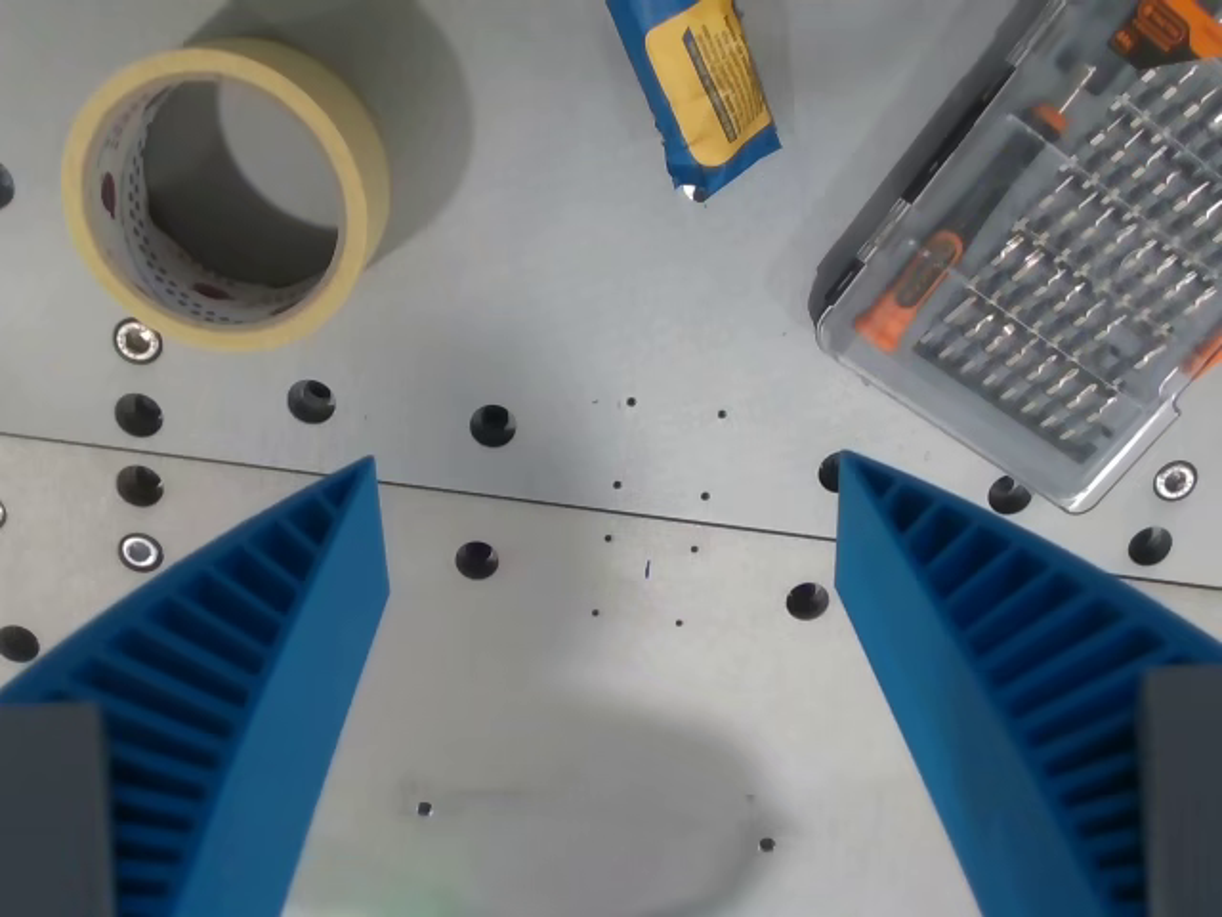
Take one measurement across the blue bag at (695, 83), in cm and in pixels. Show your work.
Real size ≈ 3.5 cm
Edge pixels: (649, 101), (753, 63)
Size in pixels = √((753 − 649)² + (101 − 63)²) = 111 px
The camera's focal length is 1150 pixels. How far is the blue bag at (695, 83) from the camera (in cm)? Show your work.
Distance from the camera = focal length × real size / size in pixels = 1150 × 3.5 / 111 = 36.3 cm
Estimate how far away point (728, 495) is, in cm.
46.7
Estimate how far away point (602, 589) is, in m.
0.483
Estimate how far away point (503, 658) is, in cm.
49.6
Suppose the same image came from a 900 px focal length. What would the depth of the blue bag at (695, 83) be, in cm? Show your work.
Distance from the camera = focal length × real size / size in pixels = 900 × 3.5 / 111 = 28.4 cm
